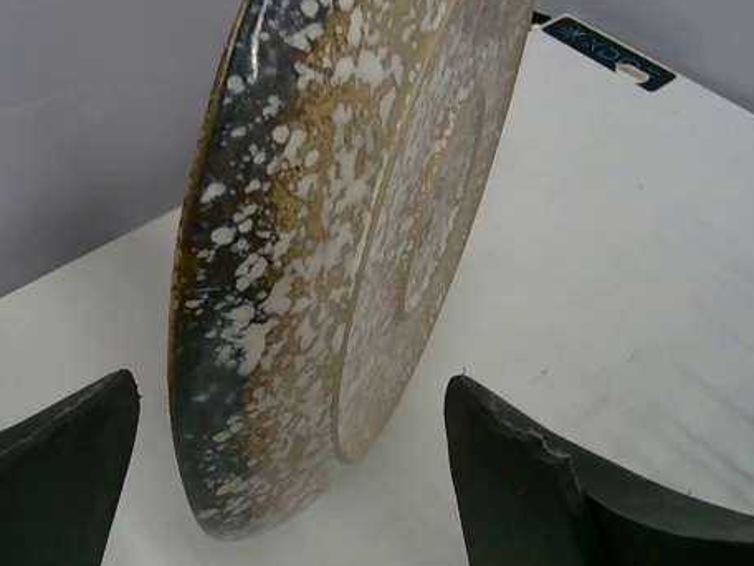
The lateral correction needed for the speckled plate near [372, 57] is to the right.
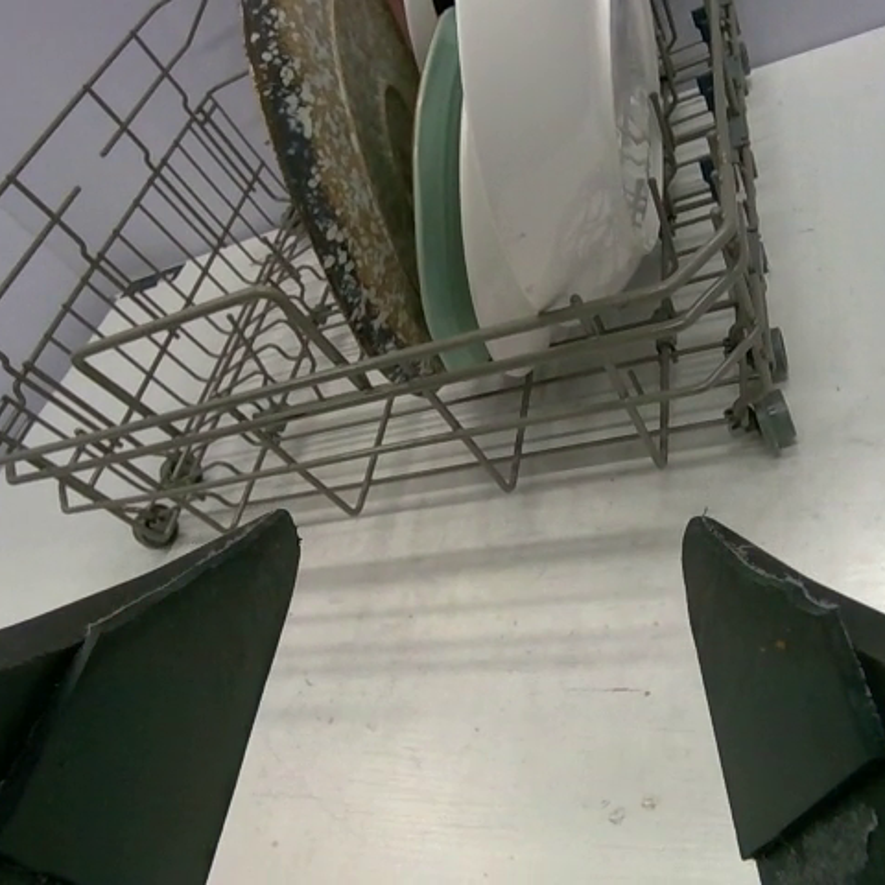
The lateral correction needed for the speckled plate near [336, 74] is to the left.
